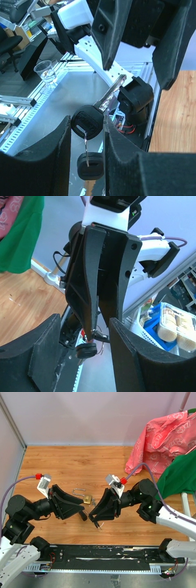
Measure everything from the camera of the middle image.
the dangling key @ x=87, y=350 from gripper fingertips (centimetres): 6
